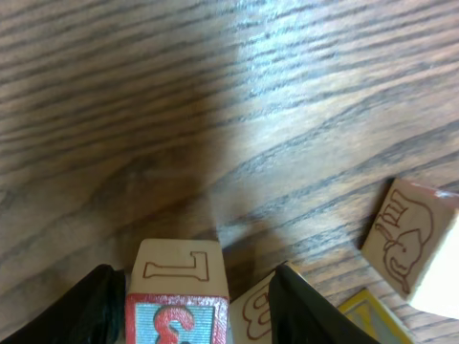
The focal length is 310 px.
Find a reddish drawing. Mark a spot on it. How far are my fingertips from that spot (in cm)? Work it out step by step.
Where the fingertips would meet: pixel (183, 282), depth ≈ 9.5 cm
Reddish drawing: pixel (407, 235), depth ≈ 9.3 cm
Forward = object depth - fingertip depth = 9.3 - 9.5 = -0.2 cm
Right of the fingertips ≈ 6.8 cm
Down from the fingertips ≈ -1.5 cm
Total distance = √(forward² + right² + down²) = √((-0.2)² + 6.8² + (-1.5)²) = 7.0 cm
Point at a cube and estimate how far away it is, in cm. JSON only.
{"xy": [426, 249], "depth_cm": 8.5}
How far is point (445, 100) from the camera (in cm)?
9.8
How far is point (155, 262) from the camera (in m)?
0.100
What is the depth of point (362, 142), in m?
0.103
